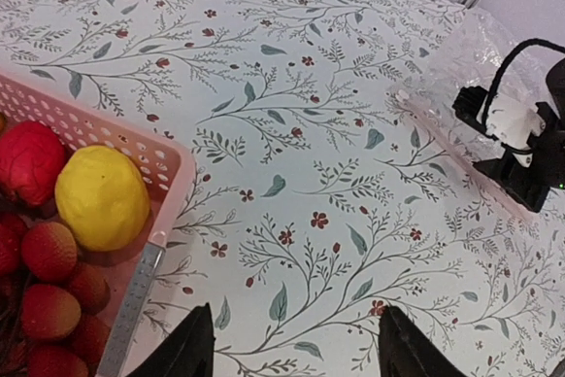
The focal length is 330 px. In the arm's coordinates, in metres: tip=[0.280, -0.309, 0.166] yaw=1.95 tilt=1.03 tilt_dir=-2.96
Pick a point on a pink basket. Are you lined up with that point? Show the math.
Pink basket: pixel (166, 163)
Going straight down, the gripper lands at: (233, 329)
Offset right in the image ≈ -0.061 m
Offset up in the image ≈ 0.101 m
Image right, in the arm's axes = (cos(yaw), sin(yaw)) = (cos(1.95), sin(1.95)) = (-0.370, 0.929)
Image up, in the arm's axes = (-sin(yaw), cos(yaw)) = (-0.929, -0.370)
Move = offset right × image right + offset up × image up = -0.061 × (-0.370, 0.929) + 0.101 × (-0.929, -0.370) = (-0.071, -0.094) m
New position = tip + move = (0.280, -0.309) + (-0.071, -0.094) = (0.209, -0.403) m
Distance to move = √((-0.071)² + (-0.094)²) = 0.118 m
Lined up (within 0.02 m)? 0.118 ≥ 0.02, so no
